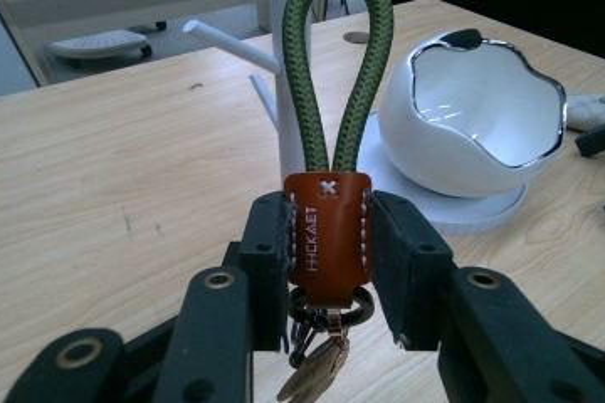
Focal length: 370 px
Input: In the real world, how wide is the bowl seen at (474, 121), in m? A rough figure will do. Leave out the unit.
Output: 0.12
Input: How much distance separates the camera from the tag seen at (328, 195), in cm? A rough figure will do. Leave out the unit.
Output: 10
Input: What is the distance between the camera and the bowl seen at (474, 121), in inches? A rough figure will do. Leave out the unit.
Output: 12
